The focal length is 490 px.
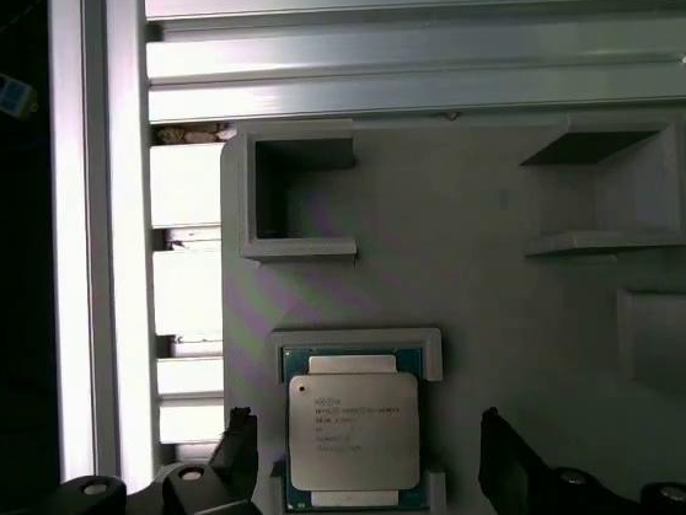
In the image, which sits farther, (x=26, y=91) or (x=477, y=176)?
(x=26, y=91)

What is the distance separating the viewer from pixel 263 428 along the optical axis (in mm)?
170

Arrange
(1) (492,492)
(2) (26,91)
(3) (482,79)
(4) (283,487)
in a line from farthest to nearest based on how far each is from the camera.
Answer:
1. (2) (26,91)
2. (3) (482,79)
3. (4) (283,487)
4. (1) (492,492)

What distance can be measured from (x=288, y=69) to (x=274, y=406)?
0.124 meters

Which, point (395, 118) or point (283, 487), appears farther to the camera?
point (395, 118)

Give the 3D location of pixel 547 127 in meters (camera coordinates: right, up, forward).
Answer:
(0.074, 0.047, 0.175)

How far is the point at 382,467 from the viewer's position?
0.510 feet

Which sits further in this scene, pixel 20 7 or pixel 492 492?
pixel 20 7

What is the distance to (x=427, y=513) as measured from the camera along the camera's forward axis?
0.158 metres

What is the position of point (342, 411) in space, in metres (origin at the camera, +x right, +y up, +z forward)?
(0.000, -0.049, 0.156)

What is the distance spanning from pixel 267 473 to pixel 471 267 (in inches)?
3.95

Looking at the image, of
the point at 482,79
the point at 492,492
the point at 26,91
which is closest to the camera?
the point at 492,492

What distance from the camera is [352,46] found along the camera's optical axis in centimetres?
18.3

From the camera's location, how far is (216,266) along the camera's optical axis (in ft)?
0.590

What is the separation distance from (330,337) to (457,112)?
96 millimetres

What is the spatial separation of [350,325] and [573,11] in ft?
0.475

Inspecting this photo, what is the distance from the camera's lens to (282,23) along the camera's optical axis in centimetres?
18.6

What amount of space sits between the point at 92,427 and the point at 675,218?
202mm

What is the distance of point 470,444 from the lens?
17.0 cm

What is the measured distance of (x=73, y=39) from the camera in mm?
182

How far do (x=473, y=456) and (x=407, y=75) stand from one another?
0.461ft

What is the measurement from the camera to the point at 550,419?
170mm

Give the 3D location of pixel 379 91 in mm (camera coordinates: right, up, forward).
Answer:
(14, 62, 183)
